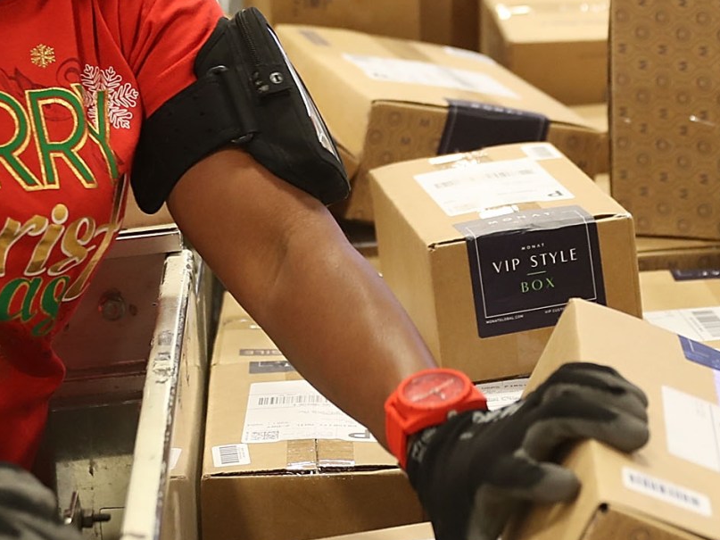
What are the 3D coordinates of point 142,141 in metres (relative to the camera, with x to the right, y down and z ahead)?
(-0.21, -0.12, 1.69)

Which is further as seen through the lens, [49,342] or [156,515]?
[49,342]

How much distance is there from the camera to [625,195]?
270 centimetres

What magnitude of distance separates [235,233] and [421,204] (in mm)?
581

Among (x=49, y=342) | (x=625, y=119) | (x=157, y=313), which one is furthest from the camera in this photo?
(x=625, y=119)

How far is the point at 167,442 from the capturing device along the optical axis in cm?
151

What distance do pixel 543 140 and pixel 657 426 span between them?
1.44 m

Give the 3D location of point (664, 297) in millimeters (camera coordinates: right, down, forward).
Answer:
(424, 37, 2495)

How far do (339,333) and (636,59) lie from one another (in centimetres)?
114

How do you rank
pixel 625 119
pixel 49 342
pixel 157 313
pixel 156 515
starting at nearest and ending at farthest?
pixel 156 515 < pixel 49 342 < pixel 157 313 < pixel 625 119

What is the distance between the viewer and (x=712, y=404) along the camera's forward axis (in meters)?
1.49

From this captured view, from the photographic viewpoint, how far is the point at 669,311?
243cm

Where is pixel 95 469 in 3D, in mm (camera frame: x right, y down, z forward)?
(-305, 229, 2064)

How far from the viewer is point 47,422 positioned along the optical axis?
1.93m

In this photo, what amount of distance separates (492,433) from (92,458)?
77 centimetres

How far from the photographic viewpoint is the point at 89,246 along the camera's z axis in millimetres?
1613

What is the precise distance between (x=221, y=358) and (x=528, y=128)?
71 cm

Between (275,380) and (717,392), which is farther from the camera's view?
(275,380)

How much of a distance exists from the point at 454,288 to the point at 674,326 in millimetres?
382

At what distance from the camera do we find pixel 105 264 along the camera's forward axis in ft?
6.64

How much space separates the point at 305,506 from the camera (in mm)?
1930

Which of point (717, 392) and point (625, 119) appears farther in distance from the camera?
point (625, 119)

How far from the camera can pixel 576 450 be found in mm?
1376
